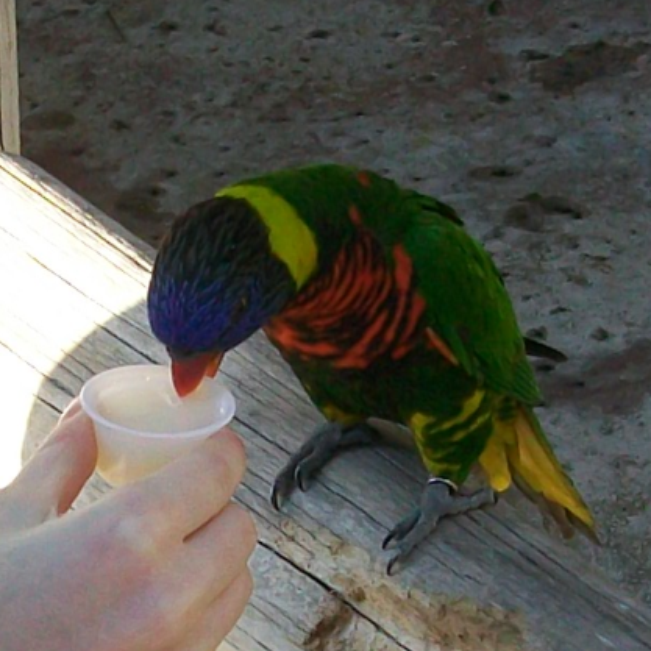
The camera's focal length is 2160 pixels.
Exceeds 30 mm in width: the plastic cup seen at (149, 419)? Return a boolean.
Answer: True
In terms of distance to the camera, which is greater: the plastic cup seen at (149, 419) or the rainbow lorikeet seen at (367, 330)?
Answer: rainbow lorikeet
